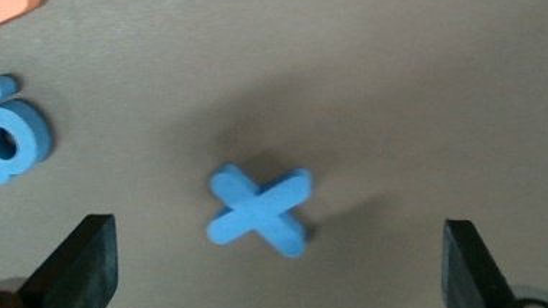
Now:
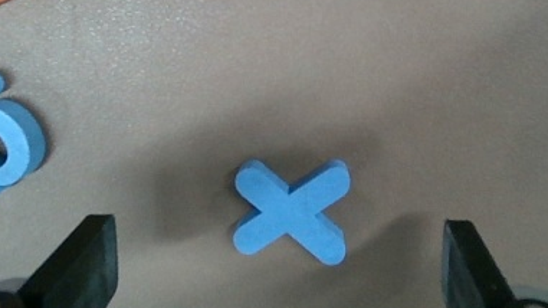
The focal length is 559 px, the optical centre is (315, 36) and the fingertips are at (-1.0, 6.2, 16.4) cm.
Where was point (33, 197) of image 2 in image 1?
[39, 184]
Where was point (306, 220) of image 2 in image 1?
[271, 219]
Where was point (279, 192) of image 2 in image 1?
[249, 193]
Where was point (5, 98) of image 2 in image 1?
[15, 99]
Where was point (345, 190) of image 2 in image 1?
[306, 195]
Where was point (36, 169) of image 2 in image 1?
[42, 161]
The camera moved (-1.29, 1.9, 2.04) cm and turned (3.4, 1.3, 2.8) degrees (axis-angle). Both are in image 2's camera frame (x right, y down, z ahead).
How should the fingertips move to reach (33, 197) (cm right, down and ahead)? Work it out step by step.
In image 1: (39, 184)
Lens distortion: small
Corrected for the turn = (39, 184) rotated by (-3.4, -1.3, -2.8) degrees = (26, 236)
Disparity in y = 236 - 197 = 39 px
Pixels from centre = 236 - 36 = 200 px
Depth = (focal length × move down - pixels from centre × move ahead) / disparity = (559 × 1.9 - 200 × 2.04) / 39 = (1062.1 - 408) / 39 = 654.1 / 39 = 16.8 cm
Right of the camera = (x - centre x) × depth / focal length = (33 - 315) × 16.8 / 559 = -8.5 cm
Down from the camera = (y - centre y) × depth / focal length = (197 - 36) × 16.8 / 559 = 4.8 cm
From the fingertips = (right, down, depth) - fingertips = (-8.5, 4.8, 16.8) - (-1.0, 6.2, 16.4) = (-7.5, -1.4, 0.4) cm
Between the fingers? no
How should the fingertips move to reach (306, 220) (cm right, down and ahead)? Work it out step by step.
In image 1: (271, 219)
Lens distortion: small
Corrected for the turn = (271, 219) rotated by (-3.4, -1.3, -2.8) degrees = (267, 259)
Disparity in x = 267 - 306 = -39 px
Pixels from centre = 267 - 315 = -48 px
Depth = (focal length × move right - pixels from centre × move ahead) / disparity = (559 × (-1.29) - (-48) × 2.04) / (-39) = (-721.11 - (-97.92)) / (-39) = -623.19 / (-39) = 16.0 cm
Right of the camera = (x - centre x) × depth / focal length = (306 - 315) × 16.0 / 559 = -0.3 cm
Down from the camera = (y - centre y) × depth / focal length = (220 - 36) × 16.0 / 559 = 5.3 cm
From the fingertips = (right, down, depth) - fingertips = (-0.3, 5.3, 16.0) - (-1.0, 6.2, 16.4) = (0.7, -0.9, -0.4) cm
Between the fingers? yes
